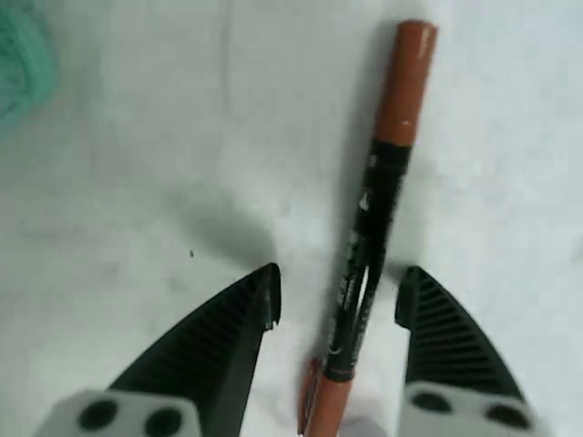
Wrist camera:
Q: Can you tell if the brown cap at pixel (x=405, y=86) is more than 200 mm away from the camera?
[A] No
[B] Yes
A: A
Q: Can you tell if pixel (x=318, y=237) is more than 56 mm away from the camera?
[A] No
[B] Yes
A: B
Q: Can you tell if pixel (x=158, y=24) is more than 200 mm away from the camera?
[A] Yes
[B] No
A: B
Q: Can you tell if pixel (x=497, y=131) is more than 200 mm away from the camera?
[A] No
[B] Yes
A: A
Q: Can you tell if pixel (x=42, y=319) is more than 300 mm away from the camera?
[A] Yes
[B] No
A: B
